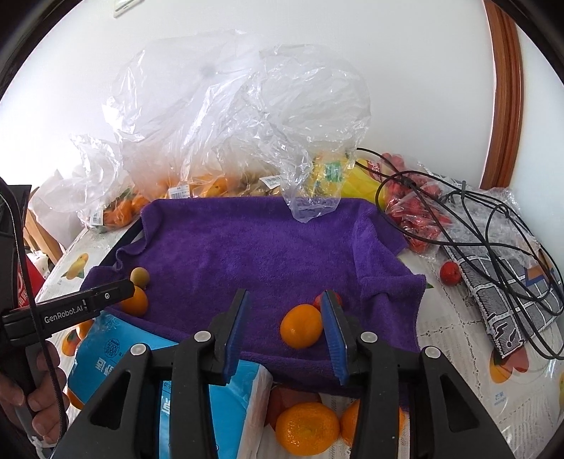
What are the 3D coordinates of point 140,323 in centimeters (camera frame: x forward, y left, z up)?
(14.4, 12.0, -7.7)

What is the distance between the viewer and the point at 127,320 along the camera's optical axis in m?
0.143

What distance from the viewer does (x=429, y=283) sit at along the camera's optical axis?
19.3cm

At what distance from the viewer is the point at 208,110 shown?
22.4 centimetres

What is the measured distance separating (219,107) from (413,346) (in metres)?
0.309

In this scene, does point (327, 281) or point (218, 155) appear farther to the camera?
point (218, 155)

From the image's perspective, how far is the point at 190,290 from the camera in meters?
0.215

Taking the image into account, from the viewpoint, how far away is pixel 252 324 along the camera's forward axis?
181 millimetres

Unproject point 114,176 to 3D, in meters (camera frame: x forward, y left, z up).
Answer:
(0.229, 0.229, 0.075)

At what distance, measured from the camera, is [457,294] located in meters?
0.176

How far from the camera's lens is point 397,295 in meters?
0.150

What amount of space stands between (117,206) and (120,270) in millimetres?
173

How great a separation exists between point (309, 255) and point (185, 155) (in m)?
0.219

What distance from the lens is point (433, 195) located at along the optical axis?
9.92 inches

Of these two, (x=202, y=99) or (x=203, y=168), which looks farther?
(x=203, y=168)

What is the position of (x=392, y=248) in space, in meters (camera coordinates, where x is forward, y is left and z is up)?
(0.226, -0.125, -0.021)

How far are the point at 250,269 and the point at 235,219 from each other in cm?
9.7

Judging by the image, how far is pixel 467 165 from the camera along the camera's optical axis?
351 millimetres

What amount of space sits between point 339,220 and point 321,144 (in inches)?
3.81

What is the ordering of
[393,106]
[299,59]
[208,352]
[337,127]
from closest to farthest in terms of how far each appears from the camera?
[208,352] < [299,59] < [337,127] < [393,106]

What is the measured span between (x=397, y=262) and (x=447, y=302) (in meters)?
0.082

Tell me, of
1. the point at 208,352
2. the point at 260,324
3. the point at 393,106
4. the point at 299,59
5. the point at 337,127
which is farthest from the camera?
the point at 393,106

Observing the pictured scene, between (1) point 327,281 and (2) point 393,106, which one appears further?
(2) point 393,106
